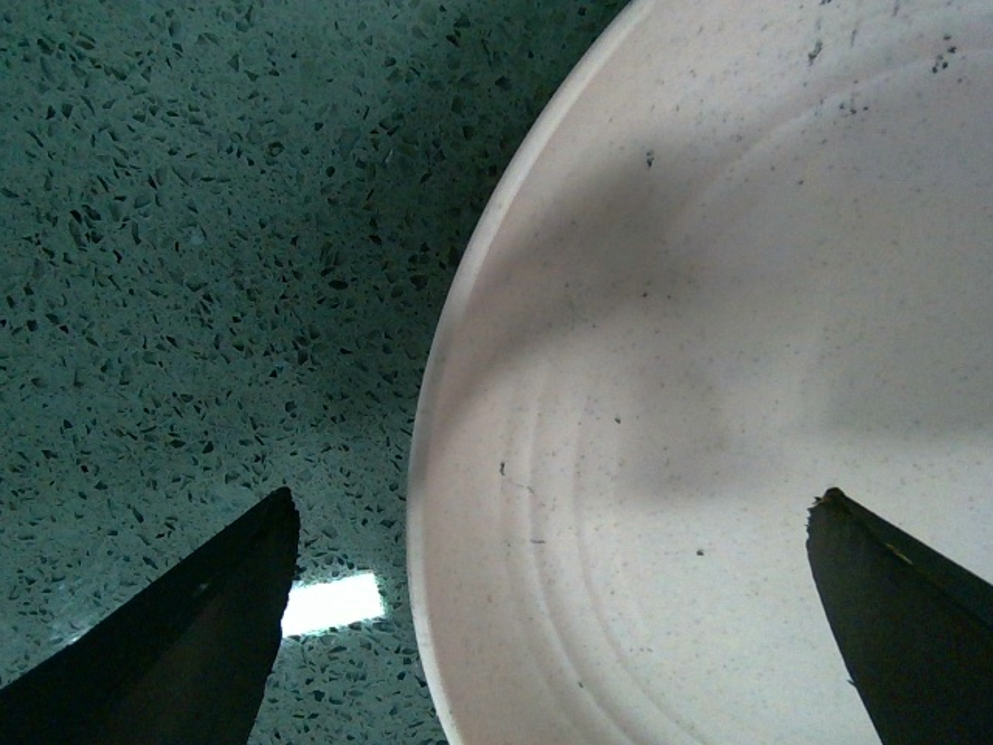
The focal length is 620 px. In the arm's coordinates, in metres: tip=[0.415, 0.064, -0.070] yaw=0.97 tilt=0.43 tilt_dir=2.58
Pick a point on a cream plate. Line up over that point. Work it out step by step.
Cream plate: at (719, 311)
Spot straight below the gripper: (543, 487)
Error right in the picture: about 0.032 m
Error up in the picture: about 0.034 m
Picture right, in the arm's axes = (cos(yaw), sin(yaw)) = (cos(0.97), sin(0.97)) = (0.565, 0.825)
Picture up, in the arm's axes = (-sin(yaw), cos(yaw)) = (-0.825, 0.565)
Move = error right * picture right + error up * picture up = 0.032 * (0.565, 0.825) + 0.034 * (-0.825, 0.565) = (-0.010, 0.046) m
Target = tip + move = (0.415, 0.064) + (-0.010, 0.046) = (0.405, 0.110) m
Length of the move = sqrt((-0.010)^2 + 0.046^2) = 0.047 m
Lined up before moving (within 0.02 m)? 0.047 >= 0.02, so no
